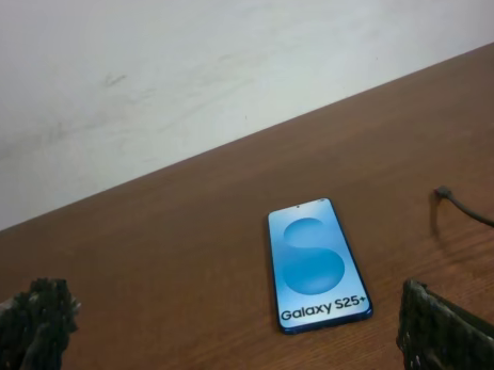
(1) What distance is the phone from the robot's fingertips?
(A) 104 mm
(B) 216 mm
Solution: B
